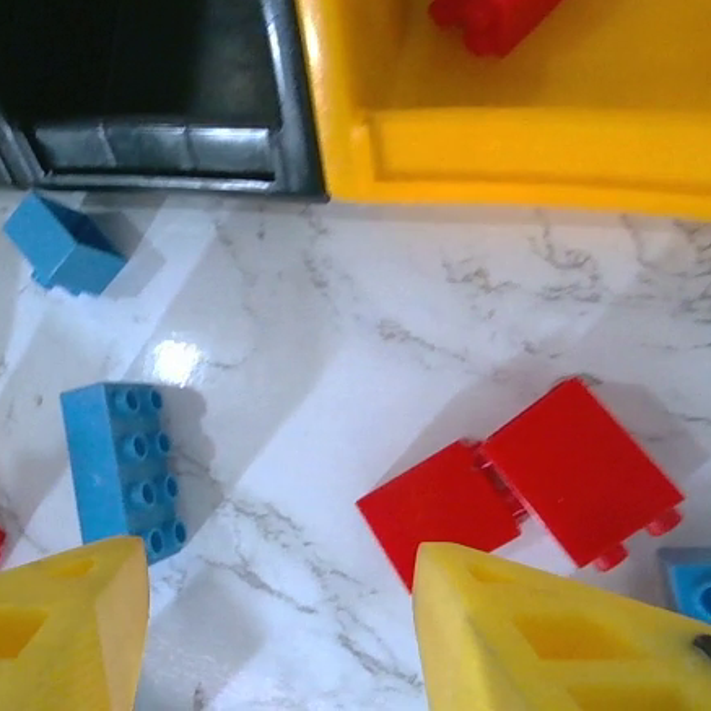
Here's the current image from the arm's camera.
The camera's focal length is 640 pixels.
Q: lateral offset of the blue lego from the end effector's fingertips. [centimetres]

5.2 centimetres to the left

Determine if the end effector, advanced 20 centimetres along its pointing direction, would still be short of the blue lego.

no

